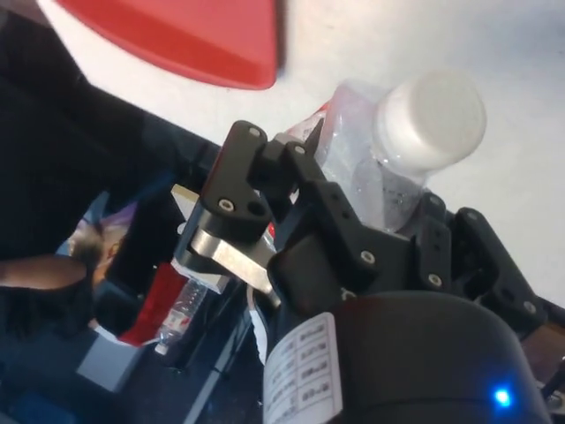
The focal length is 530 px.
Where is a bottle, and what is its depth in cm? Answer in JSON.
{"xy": [189, 300], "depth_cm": 157.8}
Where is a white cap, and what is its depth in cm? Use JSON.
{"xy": [161, 349], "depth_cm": 155.7}
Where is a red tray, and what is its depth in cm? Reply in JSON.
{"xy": [214, 41], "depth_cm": 47.1}
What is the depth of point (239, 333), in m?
5.07
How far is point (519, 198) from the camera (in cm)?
47.2
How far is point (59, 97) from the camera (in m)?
1.39
